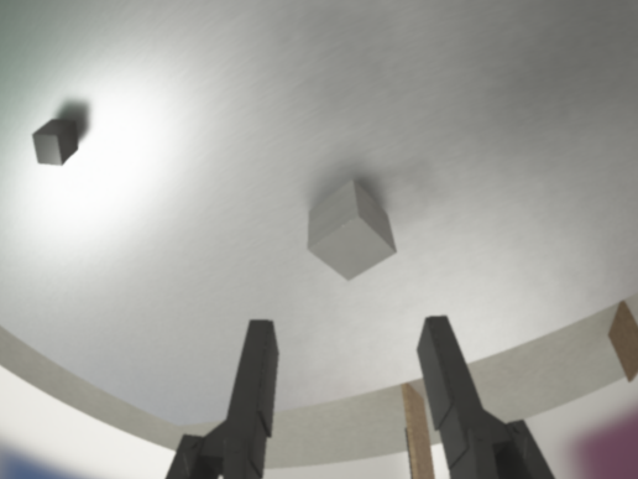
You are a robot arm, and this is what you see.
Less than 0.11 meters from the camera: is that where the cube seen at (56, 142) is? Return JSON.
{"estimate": false}
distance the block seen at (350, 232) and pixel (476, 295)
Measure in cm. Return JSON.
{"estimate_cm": 21}
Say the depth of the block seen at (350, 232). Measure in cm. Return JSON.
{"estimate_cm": 23}
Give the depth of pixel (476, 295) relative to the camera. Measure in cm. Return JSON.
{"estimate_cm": 36}
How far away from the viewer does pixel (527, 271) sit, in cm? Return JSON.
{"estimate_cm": 33}
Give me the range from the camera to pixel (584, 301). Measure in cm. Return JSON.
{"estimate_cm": 38}
